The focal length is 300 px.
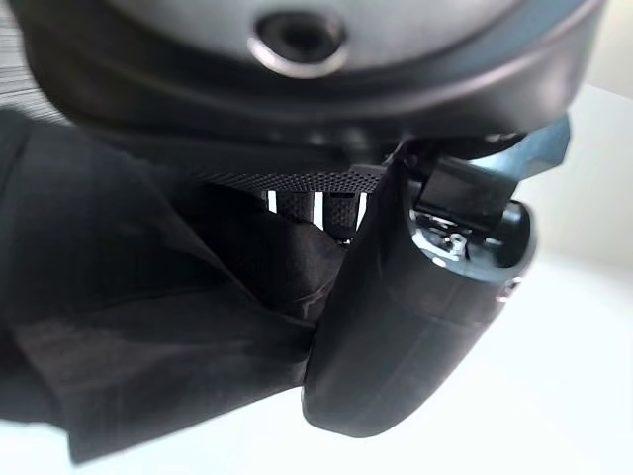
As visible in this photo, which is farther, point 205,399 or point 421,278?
point 205,399

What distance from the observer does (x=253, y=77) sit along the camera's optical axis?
0.152 ft

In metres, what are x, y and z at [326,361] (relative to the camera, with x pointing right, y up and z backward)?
(-0.001, -0.033, -0.089)

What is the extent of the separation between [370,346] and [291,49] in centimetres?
6.7

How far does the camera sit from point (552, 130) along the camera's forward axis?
0.069 meters

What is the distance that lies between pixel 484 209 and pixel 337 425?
0.079 m

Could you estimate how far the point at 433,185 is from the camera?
0.214ft

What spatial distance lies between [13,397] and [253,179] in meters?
0.097

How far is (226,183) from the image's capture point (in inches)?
3.78

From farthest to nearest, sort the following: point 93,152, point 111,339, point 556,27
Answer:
point 93,152
point 111,339
point 556,27

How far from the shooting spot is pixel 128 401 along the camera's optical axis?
8.8cm

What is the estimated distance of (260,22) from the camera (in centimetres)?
4.1

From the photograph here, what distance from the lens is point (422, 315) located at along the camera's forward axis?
0.066m

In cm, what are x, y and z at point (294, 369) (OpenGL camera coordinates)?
(-1.2, -3.9, -9.8)

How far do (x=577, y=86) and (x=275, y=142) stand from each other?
5.6 cm

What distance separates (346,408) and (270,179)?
0.247 ft

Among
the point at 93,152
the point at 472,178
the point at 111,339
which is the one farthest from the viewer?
the point at 93,152

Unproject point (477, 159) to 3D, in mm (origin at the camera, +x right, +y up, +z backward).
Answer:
(31, 19, -64)

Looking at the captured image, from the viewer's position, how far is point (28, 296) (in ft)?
0.298

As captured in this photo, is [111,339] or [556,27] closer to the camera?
[556,27]

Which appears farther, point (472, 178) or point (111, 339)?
point (111, 339)

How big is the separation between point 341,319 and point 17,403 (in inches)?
3.97

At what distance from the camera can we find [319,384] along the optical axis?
0.306 feet
